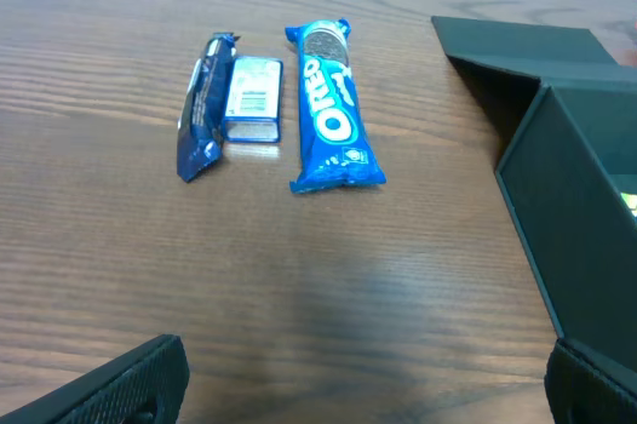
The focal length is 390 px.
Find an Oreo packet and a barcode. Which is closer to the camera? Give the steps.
Oreo packet: at (200, 139), depth ≈ 24.7 cm
Barcode: at (254, 97), depth ≈ 28.4 cm
Compare the depths: 24.7 < 28.4
Closer to the camera: Oreo packet
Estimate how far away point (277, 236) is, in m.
0.243
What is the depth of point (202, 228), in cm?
24.0
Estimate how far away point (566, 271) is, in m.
0.226
